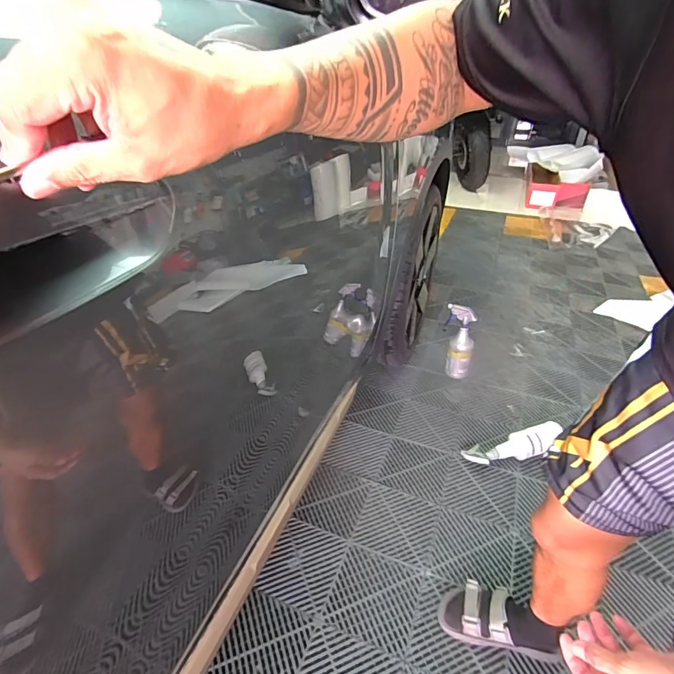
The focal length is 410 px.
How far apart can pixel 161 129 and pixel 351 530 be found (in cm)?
115.3

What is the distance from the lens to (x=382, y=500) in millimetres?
1223

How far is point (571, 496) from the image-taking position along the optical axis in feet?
1.780

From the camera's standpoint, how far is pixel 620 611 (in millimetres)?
1002

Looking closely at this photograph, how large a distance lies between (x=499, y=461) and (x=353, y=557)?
565 mm

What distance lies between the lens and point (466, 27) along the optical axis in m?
0.278

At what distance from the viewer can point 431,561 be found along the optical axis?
107.1cm

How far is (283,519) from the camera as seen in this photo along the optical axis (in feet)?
2.721

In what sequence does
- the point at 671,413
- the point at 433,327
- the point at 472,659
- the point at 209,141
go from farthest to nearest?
1. the point at 433,327
2. the point at 472,659
3. the point at 671,413
4. the point at 209,141

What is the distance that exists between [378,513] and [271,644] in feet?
1.398

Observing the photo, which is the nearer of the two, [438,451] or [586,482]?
[586,482]

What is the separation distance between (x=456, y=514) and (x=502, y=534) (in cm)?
13.0

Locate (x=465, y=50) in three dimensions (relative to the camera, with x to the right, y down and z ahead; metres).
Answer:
(0.088, -0.197, 0.285)

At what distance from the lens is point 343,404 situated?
1082 millimetres

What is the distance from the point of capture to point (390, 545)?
1.109 metres

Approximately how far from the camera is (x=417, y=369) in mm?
1771

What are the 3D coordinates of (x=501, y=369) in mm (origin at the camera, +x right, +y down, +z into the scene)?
(716, 145, 1791)

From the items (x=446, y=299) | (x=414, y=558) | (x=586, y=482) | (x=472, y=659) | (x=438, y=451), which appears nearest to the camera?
(x=586, y=482)

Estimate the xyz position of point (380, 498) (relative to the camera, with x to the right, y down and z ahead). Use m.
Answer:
(0.131, 0.487, 1.227)

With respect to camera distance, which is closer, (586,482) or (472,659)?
(586,482)

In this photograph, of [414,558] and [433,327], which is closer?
[414,558]

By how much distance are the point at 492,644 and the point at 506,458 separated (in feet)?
1.805

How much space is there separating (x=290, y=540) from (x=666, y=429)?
938 millimetres
